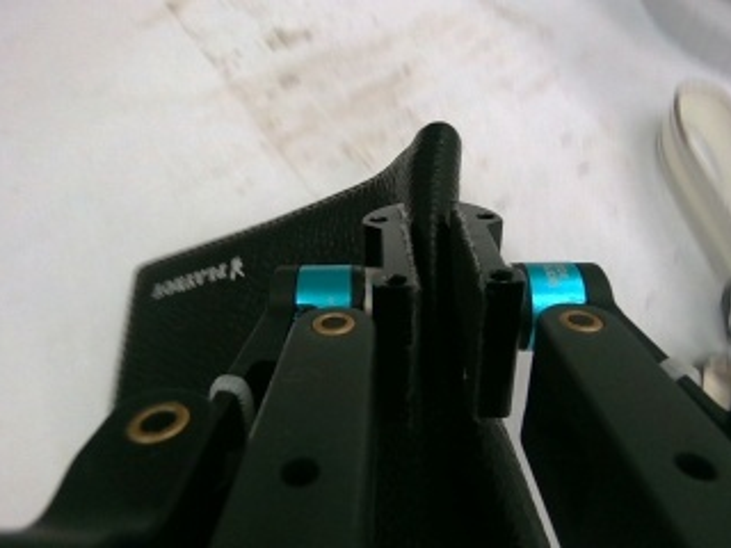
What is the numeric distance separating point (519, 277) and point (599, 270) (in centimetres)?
1.6

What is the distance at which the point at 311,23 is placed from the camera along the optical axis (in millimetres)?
230

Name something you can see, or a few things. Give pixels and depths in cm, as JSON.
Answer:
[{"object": "metal clip", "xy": [711, 147], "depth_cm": 15.9}]

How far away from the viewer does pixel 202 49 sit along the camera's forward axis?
0.232 m

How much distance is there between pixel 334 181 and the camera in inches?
6.95

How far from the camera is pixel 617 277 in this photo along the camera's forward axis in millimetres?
145

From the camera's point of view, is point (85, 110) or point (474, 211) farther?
point (85, 110)

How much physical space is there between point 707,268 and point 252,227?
14.3 centimetres

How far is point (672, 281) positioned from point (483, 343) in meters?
0.088

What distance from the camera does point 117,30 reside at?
252 mm

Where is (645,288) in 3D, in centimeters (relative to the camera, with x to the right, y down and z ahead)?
(8.3, 0.4, 14.2)

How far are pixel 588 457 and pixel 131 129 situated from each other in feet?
0.701

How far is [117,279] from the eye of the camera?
0.174m

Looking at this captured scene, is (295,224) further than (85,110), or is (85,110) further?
(85,110)

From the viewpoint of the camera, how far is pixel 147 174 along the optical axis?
0.196 m

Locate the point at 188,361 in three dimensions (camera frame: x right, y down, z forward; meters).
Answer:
(-0.049, 0.025, 0.140)

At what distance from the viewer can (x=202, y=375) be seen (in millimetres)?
134

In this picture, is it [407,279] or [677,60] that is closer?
[407,279]
